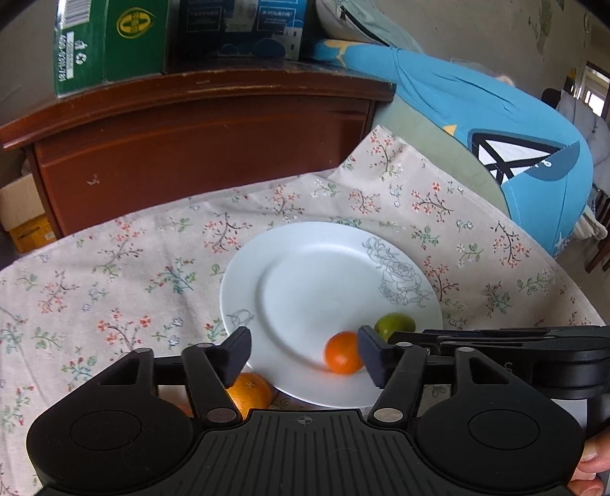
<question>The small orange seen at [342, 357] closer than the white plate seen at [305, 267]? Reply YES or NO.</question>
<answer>YES.</answer>
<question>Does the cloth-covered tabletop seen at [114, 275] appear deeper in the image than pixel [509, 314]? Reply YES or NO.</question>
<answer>NO.</answer>
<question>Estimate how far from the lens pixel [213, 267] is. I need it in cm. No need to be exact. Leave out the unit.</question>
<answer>27</answer>
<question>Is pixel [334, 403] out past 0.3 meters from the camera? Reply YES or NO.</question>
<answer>NO.</answer>
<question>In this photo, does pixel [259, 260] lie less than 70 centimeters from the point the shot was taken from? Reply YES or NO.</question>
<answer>YES.</answer>
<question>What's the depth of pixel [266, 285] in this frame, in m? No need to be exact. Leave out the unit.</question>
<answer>0.26</answer>
